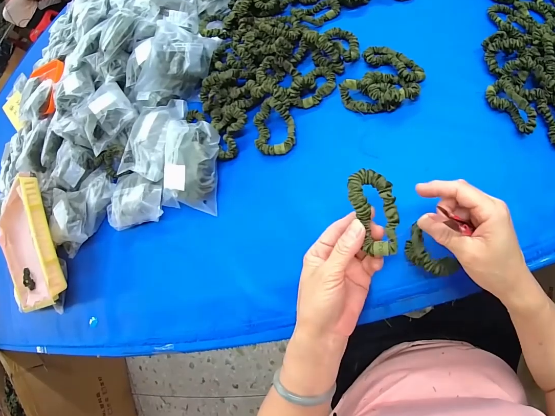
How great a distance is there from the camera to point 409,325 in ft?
1.600

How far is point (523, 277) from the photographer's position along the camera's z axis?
0.204 meters

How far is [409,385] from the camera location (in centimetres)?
31.3

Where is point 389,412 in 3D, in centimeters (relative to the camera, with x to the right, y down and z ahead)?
(11.4, 22.0, 26.8)

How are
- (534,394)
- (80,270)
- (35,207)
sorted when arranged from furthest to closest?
(80,270), (35,207), (534,394)

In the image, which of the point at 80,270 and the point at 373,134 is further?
the point at 80,270

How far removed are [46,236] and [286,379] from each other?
50.5 centimetres

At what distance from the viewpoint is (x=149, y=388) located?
1.389m

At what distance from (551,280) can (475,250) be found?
2.037 feet

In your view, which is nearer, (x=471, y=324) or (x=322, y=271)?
(x=322, y=271)

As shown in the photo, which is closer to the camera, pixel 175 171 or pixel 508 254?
pixel 508 254

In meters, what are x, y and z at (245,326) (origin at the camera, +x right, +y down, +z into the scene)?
(-0.045, 0.152, 0.386)

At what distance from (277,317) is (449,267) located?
0.212m

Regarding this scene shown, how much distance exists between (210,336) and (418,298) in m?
0.278

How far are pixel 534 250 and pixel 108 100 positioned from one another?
0.662 metres

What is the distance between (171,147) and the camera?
0.425 metres

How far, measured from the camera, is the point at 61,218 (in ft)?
1.597

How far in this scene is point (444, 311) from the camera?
48.7cm

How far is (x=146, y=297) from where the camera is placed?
455 mm

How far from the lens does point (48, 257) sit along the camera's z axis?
0.467m

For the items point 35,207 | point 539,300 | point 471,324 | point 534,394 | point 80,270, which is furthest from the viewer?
point 80,270

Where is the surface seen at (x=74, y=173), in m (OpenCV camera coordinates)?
(-0.387, -0.068, 0.501)

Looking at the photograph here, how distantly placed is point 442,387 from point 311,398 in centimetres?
15.8
